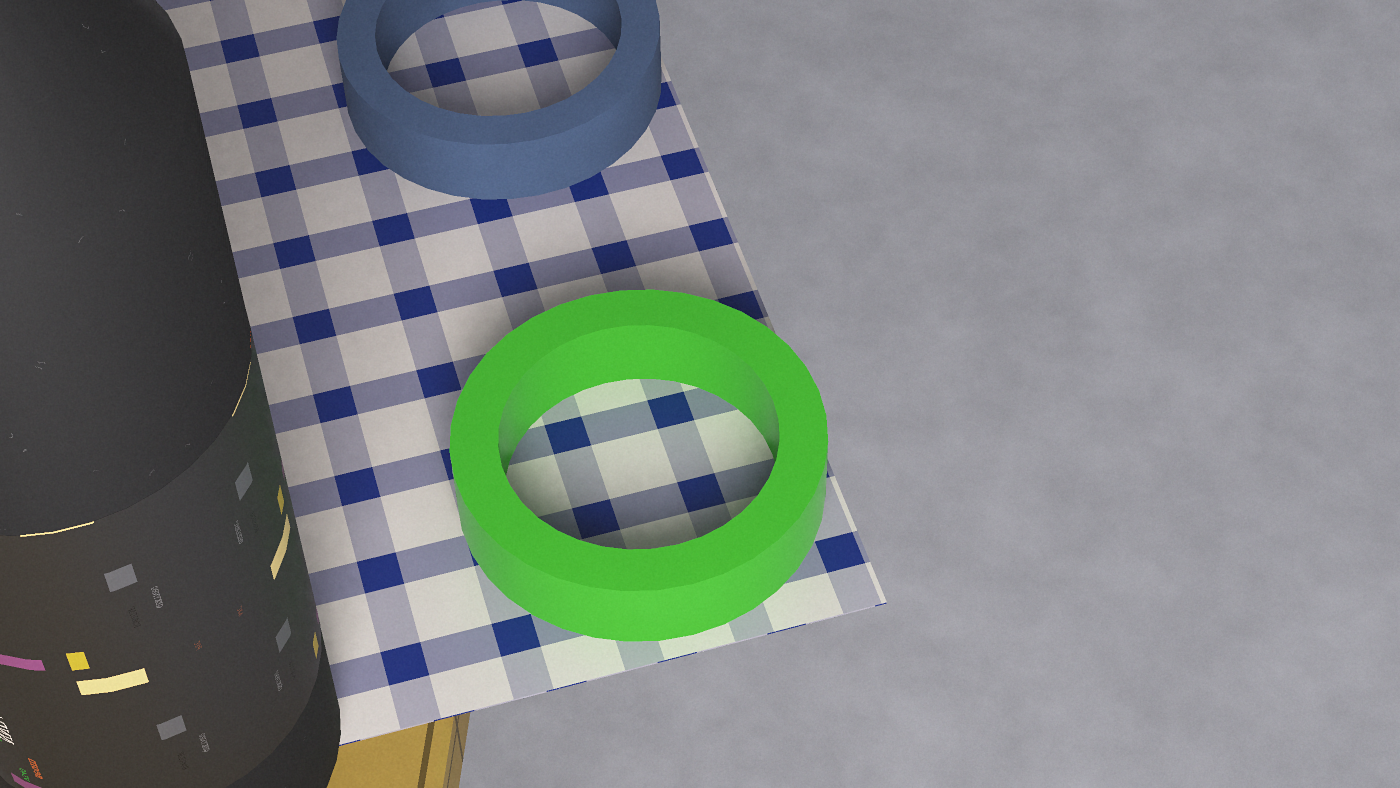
Is point (1063,552) nearer the camera than point (716,407) is?
(a) Yes
(b) No
b
What is the direct line distance between point (780,470) and point (716,407)?
(a) 2.4cm
(b) 0.5cm
(c) 1.1cm
(d) 5.0cm
d
nearer the camera? point (133,617) or point (780,470)
(a) point (133,617)
(b) point (780,470)
a
Which object has the greater depth, point (42,545) or point (751,244)?
(a) point (751,244)
(b) point (42,545)
a
Estimate the distance between the camera and point (325,615).
(a) 67.9cm
(b) 40.4cm
a
